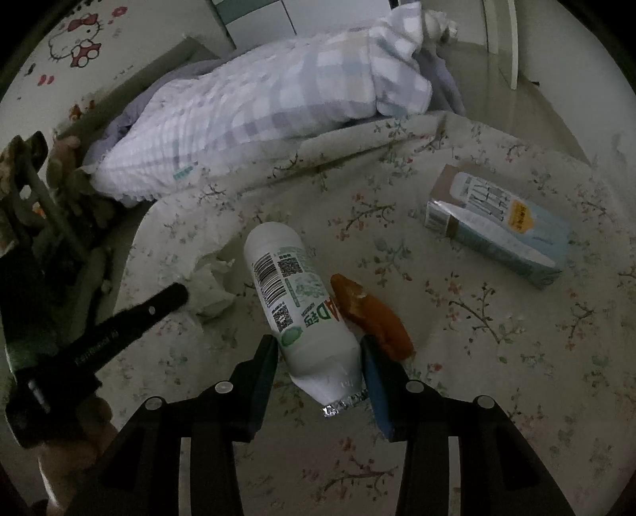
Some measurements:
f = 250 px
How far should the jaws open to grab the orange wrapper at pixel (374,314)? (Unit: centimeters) 2.2 cm
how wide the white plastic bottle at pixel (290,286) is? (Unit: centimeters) 3.3 cm
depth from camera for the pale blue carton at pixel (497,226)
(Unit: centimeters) 13.5 cm
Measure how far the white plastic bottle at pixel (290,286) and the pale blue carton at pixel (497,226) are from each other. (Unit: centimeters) 14.4 cm
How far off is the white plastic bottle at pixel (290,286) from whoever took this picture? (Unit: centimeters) 11.7 cm
